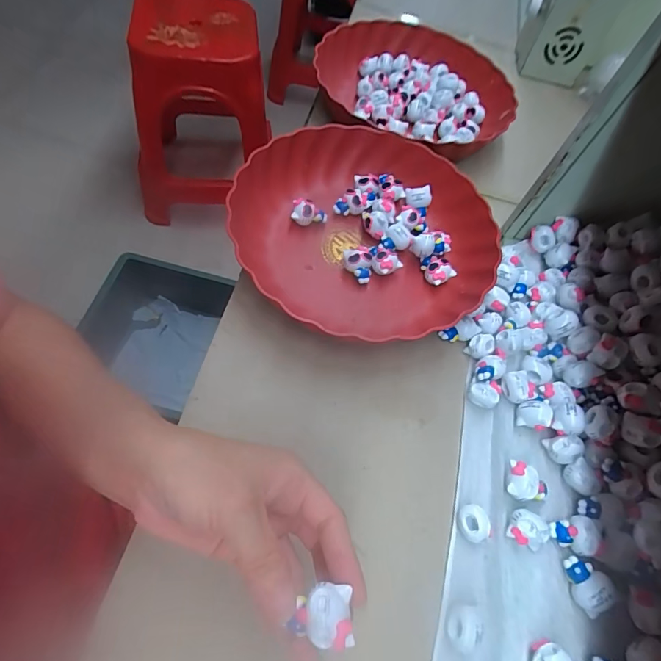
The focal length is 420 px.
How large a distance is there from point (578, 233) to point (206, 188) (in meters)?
1.015

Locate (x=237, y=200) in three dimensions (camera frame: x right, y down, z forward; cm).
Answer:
(-8.6, -12.0, 39.0)

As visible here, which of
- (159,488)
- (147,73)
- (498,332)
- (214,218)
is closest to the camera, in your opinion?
(159,488)

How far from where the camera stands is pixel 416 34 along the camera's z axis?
56.8 cm

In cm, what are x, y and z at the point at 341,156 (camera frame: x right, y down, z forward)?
(1.2, -18.6, 44.8)

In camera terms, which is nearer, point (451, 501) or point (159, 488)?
point (159, 488)

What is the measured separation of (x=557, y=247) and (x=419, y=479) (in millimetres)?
254

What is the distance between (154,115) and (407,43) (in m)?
0.791

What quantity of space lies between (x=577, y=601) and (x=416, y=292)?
0.861 ft

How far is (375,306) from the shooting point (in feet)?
1.277

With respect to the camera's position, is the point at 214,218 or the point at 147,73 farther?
the point at 214,218

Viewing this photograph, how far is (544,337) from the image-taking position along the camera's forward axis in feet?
1.199

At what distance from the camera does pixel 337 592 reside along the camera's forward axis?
0.663 ft

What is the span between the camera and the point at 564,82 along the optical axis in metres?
0.630

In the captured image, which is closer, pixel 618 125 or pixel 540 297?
pixel 618 125

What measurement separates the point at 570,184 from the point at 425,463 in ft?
0.915

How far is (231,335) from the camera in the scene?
1.157ft

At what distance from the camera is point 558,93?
0.646 meters

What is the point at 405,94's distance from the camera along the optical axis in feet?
1.705

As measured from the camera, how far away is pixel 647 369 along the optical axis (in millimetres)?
322

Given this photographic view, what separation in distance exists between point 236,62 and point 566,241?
86.9 centimetres

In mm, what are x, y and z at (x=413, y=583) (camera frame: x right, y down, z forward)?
(56, 172, 285)

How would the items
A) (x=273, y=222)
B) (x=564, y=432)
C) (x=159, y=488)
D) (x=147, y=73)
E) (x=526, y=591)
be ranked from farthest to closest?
(x=147, y=73) → (x=273, y=222) → (x=564, y=432) → (x=526, y=591) → (x=159, y=488)
